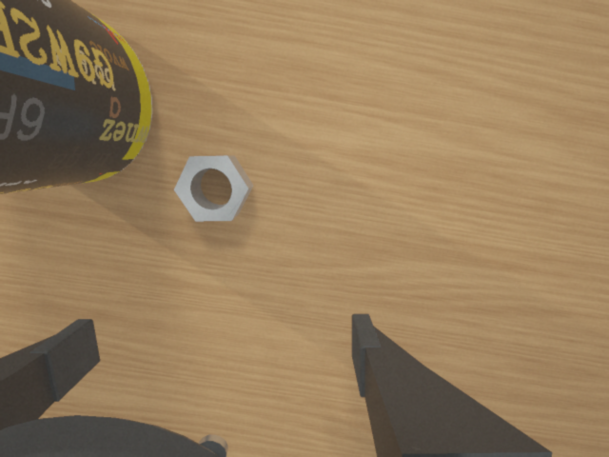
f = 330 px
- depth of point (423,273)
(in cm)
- approximately 15.3 centimeters
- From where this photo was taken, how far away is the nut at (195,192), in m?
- approximately 0.137 meters
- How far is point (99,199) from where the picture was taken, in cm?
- approximately 14.6 centimeters
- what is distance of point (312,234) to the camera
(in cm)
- approximately 14.9 centimeters
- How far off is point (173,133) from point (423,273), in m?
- approximately 0.127 meters
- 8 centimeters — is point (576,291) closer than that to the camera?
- no
